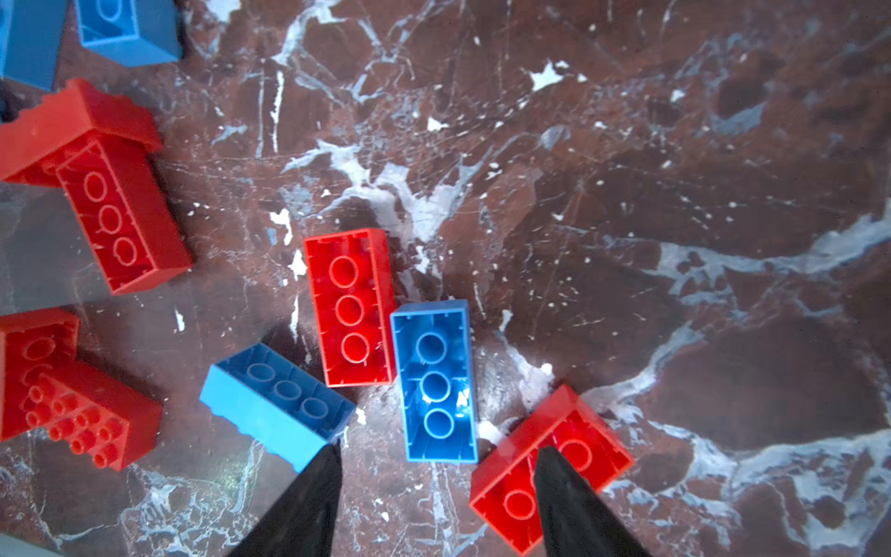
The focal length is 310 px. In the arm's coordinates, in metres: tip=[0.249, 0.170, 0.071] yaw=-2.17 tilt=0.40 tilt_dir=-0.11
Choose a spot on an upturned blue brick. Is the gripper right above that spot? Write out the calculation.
Upturned blue brick: at (434, 381)
Spot straight below the gripper: (449, 393)
Gap right in the image ≈ -0.007 m
Gap up in the image ≈ 0.003 m
Image right, in the arm's axes = (cos(yaw), sin(yaw)) = (cos(-2.17), sin(-2.17)) = (-0.564, -0.826)
Image up, in the arm's axes = (-sin(yaw), cos(yaw)) = (0.826, -0.564)
Move = gap right * image right + gap up * image up = -0.007 * (-0.564, -0.826) + 0.003 * (0.826, -0.564) = (0.006, 0.004) m
New position = tip + move = (0.249, 0.170) + (0.006, 0.004) = (0.255, 0.174) m
Length of the move = sqrt(0.006^2 + 0.004^2) = 0.007 m
Lined up (within 0.02 m)? 0.007 < 0.02, so yes
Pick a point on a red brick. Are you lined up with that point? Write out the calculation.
Red brick: at (349, 309)
Spot straight below the gripper: (449, 393)
Gap right in the image ≈ -0.046 m
Gap up in the image ≈ 0.032 m
Image right, in the arm's axes = (cos(yaw), sin(yaw)) = (cos(-2.17), sin(-2.17)) = (-0.564, -0.826)
Image up, in the arm's axes = (-sin(yaw), cos(yaw)) = (0.826, -0.564)
Move = gap right * image right + gap up * image up = -0.046 * (-0.564, -0.826) + 0.032 * (0.826, -0.564) = (0.052, 0.020) m
New position = tip + move = (0.249, 0.170) + (0.052, 0.020) = (0.301, 0.190) m
Length of the move = sqrt(0.052^2 + 0.020^2) = 0.056 m
Lined up (within 0.02 m)? 0.056 >= 0.02, so no
